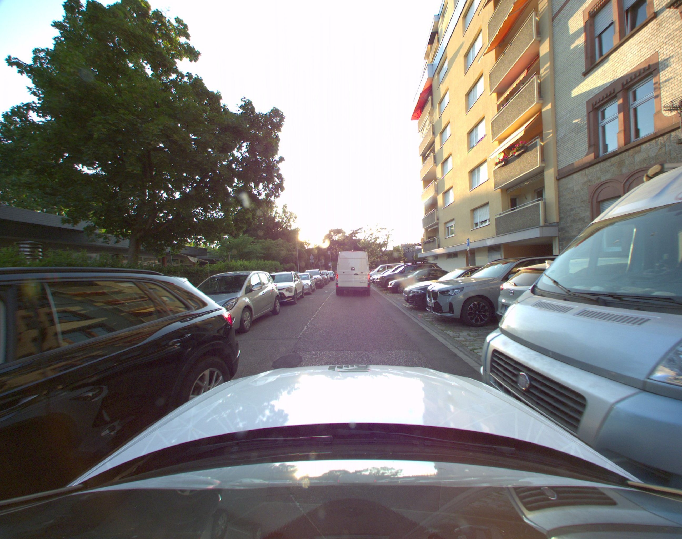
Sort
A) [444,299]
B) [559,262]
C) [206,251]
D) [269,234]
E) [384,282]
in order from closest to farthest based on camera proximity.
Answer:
[559,262] → [444,299] → [384,282] → [206,251] → [269,234]

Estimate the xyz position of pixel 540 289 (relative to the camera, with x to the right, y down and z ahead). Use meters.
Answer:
(2.01, 0.22, 2.63)

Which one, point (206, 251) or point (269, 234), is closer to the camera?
point (206, 251)

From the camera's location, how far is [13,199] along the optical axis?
39732mm

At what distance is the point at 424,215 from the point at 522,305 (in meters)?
28.6

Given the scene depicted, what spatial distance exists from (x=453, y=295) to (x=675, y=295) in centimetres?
501

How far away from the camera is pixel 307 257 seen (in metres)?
44.4

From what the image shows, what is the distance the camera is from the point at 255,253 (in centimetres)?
2810

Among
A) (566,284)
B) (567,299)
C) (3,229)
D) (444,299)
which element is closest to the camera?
(567,299)

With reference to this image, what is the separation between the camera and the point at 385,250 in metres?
64.9

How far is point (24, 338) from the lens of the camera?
4.47 ft

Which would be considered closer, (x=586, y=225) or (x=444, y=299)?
(x=586, y=225)

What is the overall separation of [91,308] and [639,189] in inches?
214

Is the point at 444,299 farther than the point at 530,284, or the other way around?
the point at 444,299

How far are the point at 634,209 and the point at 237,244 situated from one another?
2751cm

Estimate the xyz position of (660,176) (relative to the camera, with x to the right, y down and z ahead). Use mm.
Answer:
(2967, -849, 2410)

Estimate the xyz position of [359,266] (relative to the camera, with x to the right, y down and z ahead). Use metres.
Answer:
(0.75, -0.09, 14.16)

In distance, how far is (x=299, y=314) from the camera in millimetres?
8710

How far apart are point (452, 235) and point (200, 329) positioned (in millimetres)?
22161

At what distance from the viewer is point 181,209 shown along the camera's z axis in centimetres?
935

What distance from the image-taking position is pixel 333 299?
13160mm

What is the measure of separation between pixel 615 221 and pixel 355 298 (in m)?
11.3

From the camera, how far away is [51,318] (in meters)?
1.44
